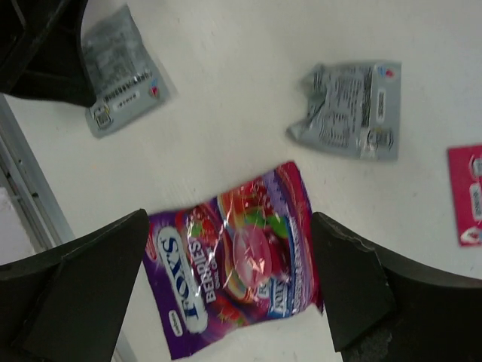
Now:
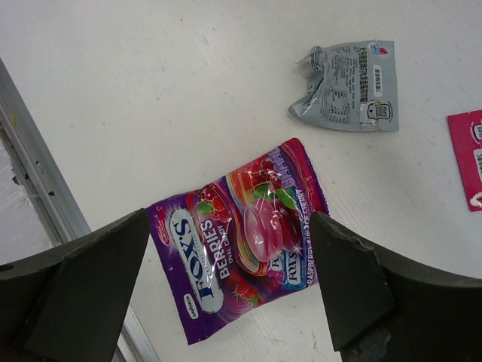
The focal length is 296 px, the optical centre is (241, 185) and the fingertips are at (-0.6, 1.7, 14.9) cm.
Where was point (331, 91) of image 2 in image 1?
[332, 114]
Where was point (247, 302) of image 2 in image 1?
[232, 324]
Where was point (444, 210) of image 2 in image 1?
[435, 243]
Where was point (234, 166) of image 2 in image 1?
[226, 183]
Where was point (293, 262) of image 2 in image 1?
[280, 291]
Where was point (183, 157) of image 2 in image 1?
[174, 171]
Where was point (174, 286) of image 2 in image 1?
[159, 301]
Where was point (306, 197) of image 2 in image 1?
[298, 224]
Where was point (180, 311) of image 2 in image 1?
[164, 326]
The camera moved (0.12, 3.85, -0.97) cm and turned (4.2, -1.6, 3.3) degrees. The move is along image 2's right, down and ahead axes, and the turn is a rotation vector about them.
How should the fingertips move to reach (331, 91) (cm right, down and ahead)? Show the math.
Same point in image 1: (332, 114)
Lens distortion: small
With the camera's turn undone = (332, 114) rotated by (-4.2, 1.6, -3.3) degrees = (336, 131)
Shift in y = 131 - 91 = 40 px
Pixels from centre = 131 - 185 = -54 px
Depth = (focal length * move down - pixels from centre * move ahead) / shift = (296 * 3.85 - (-54) * (-0.97)) / 40 = (1139.6 - 52.38) / 40 = 1087.22 / 40 = 27.2 cm
Right of the camera = (x - centre x) * depth / focal length = (331 - 241) * 27.2 / 296 = 8.3 cm
Down from the camera = (y - centre y) * depth / focal length = (91 - 185) * 27.2 / 296 = -8.6 cm
From the fingertips = (right, down, depth) - fingertips = (8.3, -8.6, 27.2) - (-0.6, 1.7, 14.9) = (8.9, -10.3, 12.3) cm
Between the fingers? no
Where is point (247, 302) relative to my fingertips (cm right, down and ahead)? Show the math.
Same point in image 1: (232, 324)
Lens distortion: small
With the camera's turn undone = (232, 324) rotated by (-4.2, 1.6, -3.3) degrees = (249, 352)
Shift in y = 352 - 302 = 50 px
Pixels from centre = 352 - 185 = 167 px
Depth = (focal length * move down - pixels from centre * move ahead) / shift = (296 * 3.85 - 167 * (-0.97)) / 50 = (1139.6 - (-161.99)) / 50 = 1301.59 / 50 = 26.0 cm
Right of the camera = (x - centre x) * depth / focal length = (247 - 241) * 26.0 / 296 = 0.5 cm
Down from the camera = (y - centre y) * depth / focal length = (302 - 185) * 26.0 / 296 = 10.3 cm
From the fingertips = (right, down, depth) - fingertips = (0.5, 10.3, 26.0) - (-0.6, 1.7, 14.9) = (1.1, 8.6, 11.1) cm
Between the fingers? no
